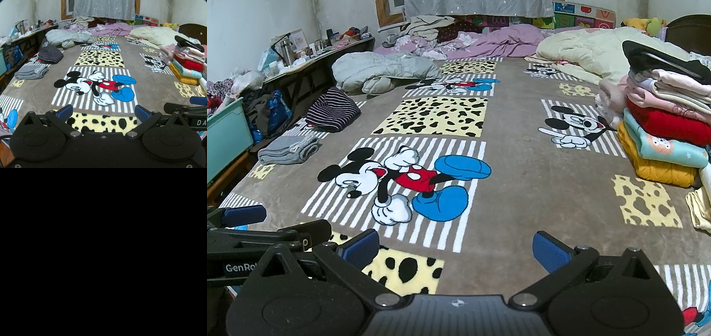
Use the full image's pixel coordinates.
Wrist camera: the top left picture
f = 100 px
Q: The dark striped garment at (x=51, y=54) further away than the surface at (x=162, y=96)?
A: Yes
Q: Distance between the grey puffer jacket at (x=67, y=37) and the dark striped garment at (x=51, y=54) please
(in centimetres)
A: About 28.3 centimetres
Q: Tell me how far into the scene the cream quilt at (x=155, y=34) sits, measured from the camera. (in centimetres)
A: About 90.8 centimetres
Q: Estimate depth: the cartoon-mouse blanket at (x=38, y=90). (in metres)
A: About 0.369 metres
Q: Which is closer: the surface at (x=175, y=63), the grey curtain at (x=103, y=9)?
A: The surface at (x=175, y=63)
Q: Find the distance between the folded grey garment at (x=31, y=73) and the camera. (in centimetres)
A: About 42.4 centimetres
